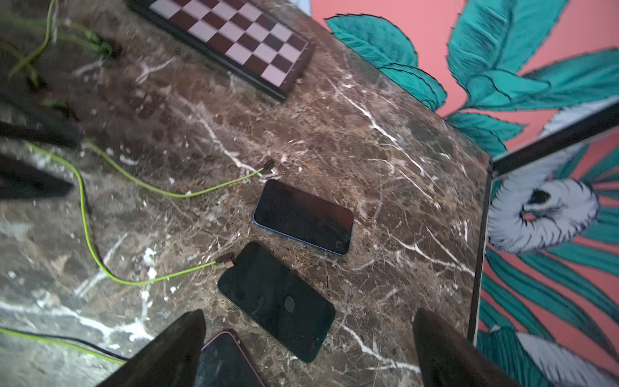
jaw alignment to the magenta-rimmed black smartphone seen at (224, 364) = 9.1 centimetres to the left, then 17.0 centimetres down
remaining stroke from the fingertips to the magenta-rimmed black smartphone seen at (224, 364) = 7.3 centimetres
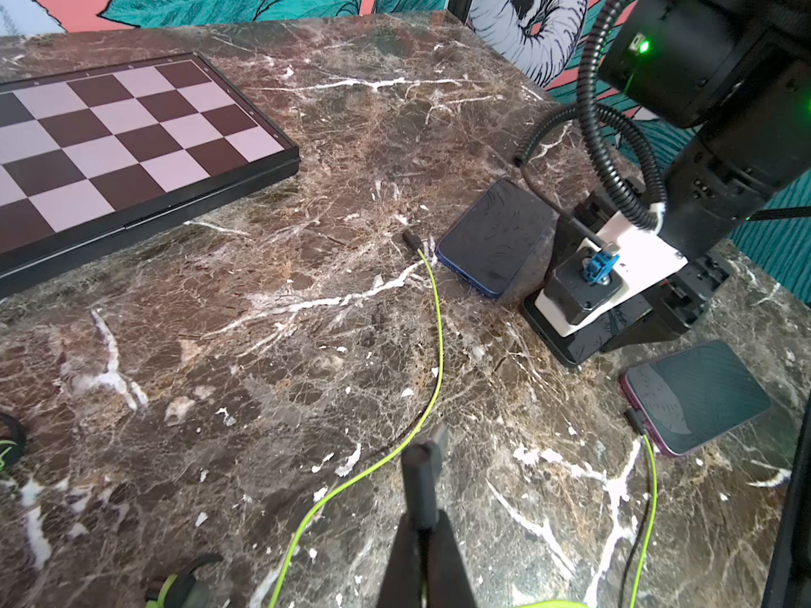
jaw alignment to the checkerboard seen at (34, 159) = 24.9 centimetres to the left, then 6.7 centimetres up
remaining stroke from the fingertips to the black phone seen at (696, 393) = 20.0 centimetres
